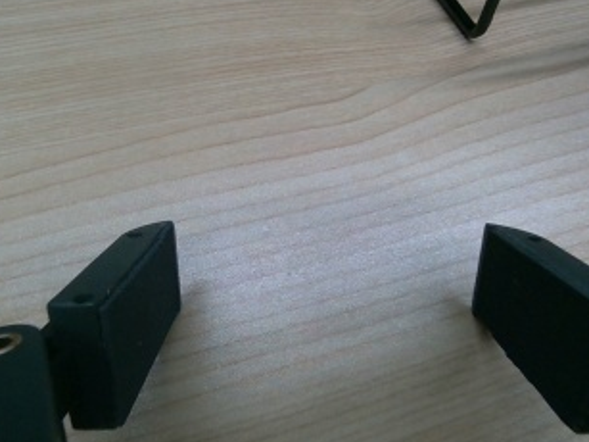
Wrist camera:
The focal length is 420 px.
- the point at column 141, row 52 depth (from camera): 5.9 inches
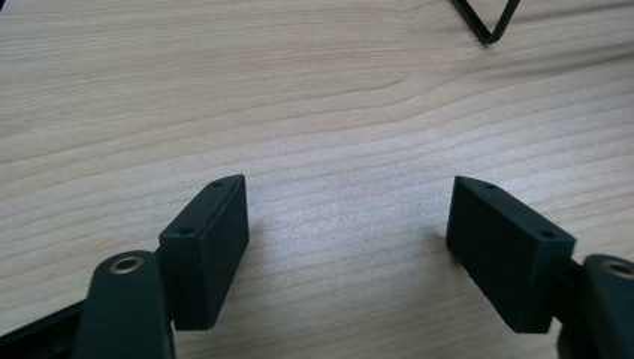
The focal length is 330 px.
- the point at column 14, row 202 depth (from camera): 4.5 inches
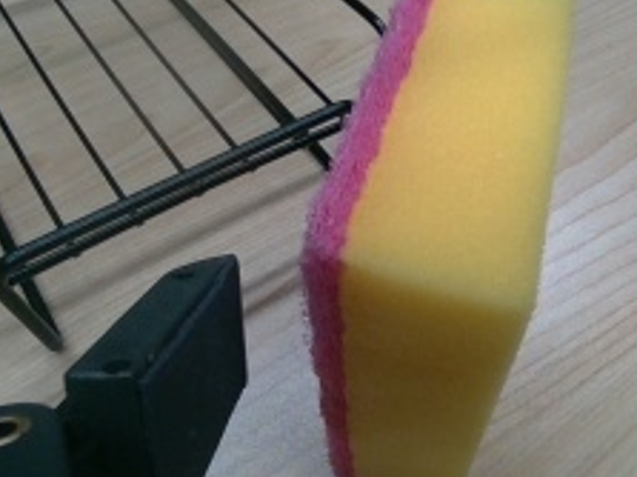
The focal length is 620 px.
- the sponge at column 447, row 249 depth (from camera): 2.9 inches
